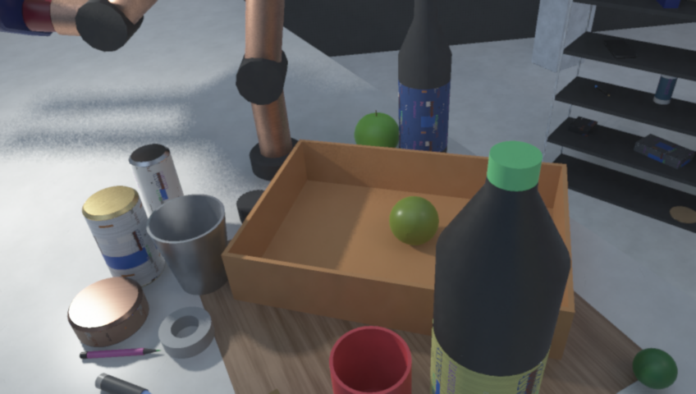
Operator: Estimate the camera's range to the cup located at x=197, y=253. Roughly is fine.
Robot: ~611 millimetres
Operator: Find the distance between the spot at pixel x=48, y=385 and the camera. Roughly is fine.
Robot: ~574 millimetres
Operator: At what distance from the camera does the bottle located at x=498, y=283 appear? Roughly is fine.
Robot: ~324 millimetres
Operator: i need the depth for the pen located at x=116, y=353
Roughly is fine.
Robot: ~593 millimetres
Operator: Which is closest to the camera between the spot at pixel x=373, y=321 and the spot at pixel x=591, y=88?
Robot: The spot at pixel x=373, y=321
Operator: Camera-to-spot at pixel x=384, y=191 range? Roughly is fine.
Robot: ~805 millimetres
